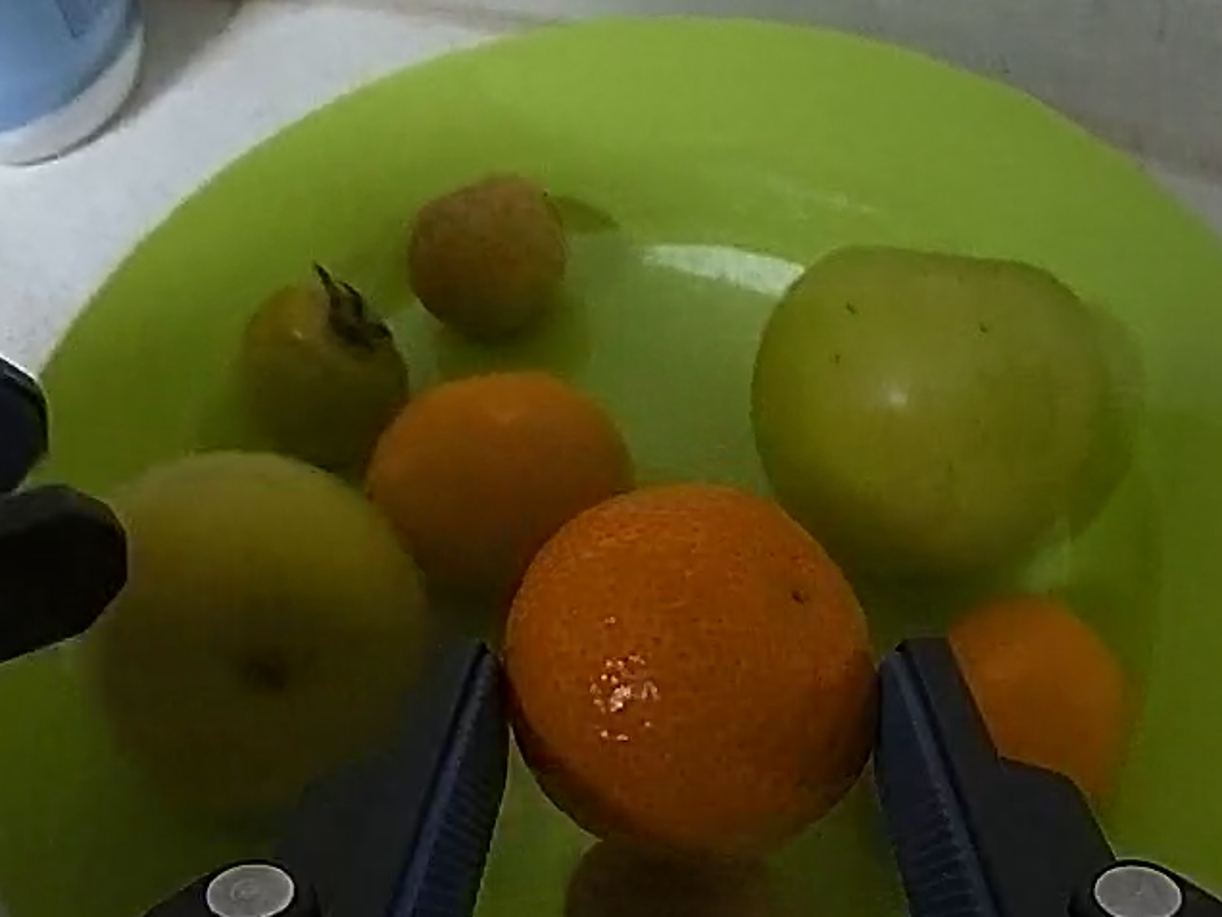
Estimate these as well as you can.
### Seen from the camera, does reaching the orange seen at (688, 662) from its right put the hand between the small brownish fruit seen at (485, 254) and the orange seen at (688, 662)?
No.

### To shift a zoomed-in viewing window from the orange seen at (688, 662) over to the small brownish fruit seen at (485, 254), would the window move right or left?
Left.

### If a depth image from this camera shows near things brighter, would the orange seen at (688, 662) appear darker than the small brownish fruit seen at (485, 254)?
No.

